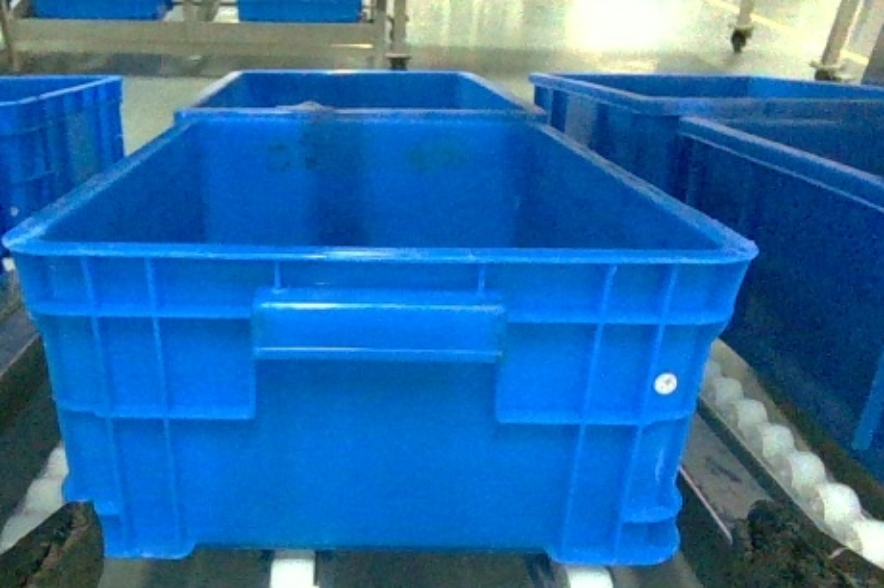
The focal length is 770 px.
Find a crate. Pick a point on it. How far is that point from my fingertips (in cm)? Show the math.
Where the fingertips would meet: at (409, 536), depth ≈ 10.1 cm
Crate: at (375, 352), depth ≈ 31.7 cm
Ahead = object depth - fingertip depth = 31.7 - 10.1 = 21.6 cm
Right of the fingertips ≈ 0.5 cm
Down from the fingertips ≈ -2.7 cm
Straight-line distance = √(ahead² + right² + down²) = √(21.6² + 0.5² + (-2.7)²) = 21.8 cm
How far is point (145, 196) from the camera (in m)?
0.525
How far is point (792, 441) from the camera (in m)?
0.507
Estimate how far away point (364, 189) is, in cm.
72.3
